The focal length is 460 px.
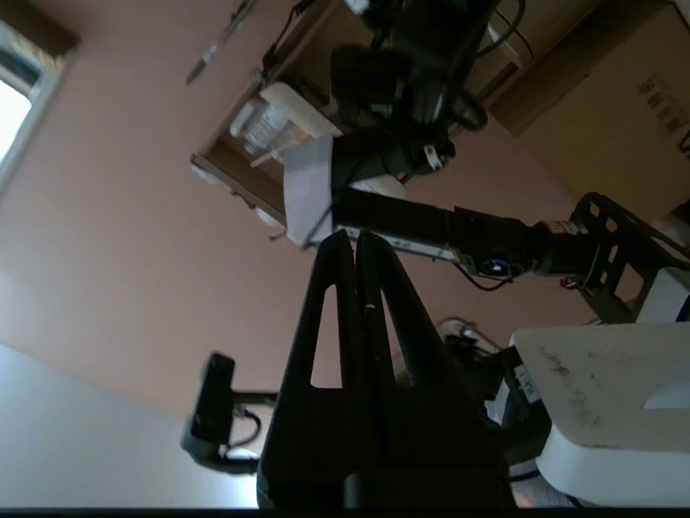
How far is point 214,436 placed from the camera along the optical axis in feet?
1.243

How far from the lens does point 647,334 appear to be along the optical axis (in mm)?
465

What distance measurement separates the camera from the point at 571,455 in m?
0.358

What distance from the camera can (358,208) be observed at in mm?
603

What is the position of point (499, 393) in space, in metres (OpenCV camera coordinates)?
(0.142, 0.124, 0.435)

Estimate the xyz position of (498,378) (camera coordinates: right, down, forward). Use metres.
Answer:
(0.143, 0.112, 0.441)

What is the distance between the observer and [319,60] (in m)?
1.190

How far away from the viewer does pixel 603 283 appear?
687 millimetres

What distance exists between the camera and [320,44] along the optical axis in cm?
116.9

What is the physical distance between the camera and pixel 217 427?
1.256 feet

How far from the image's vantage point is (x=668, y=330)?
18.54 inches
